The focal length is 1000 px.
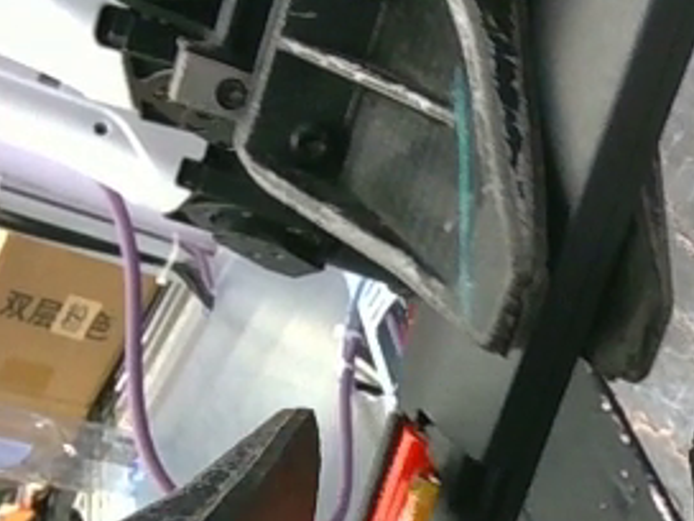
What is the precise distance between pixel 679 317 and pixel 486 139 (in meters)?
0.267

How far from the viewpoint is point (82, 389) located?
1048mm

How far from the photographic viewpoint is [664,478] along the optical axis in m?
0.351

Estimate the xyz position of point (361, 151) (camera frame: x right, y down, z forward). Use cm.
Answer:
(0.3, -1.8, 17.4)

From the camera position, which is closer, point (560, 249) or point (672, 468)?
point (560, 249)

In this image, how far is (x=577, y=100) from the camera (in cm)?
12.8

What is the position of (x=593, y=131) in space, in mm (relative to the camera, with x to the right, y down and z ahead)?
(31, -16, 123)

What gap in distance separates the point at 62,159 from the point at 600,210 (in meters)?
0.353

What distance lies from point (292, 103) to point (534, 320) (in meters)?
0.072

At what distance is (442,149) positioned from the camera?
0.142m

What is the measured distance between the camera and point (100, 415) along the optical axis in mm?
1060

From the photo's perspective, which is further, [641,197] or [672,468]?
[672,468]

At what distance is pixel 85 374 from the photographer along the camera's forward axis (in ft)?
3.399

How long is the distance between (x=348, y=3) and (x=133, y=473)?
76.0 cm

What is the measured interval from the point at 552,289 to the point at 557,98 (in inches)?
1.03

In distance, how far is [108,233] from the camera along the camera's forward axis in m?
0.866

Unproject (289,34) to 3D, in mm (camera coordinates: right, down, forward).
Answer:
(-9, -39, 177)

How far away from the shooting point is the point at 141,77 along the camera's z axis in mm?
328

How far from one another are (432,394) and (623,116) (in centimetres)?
5.0

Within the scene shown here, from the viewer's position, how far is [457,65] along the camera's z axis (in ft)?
0.472
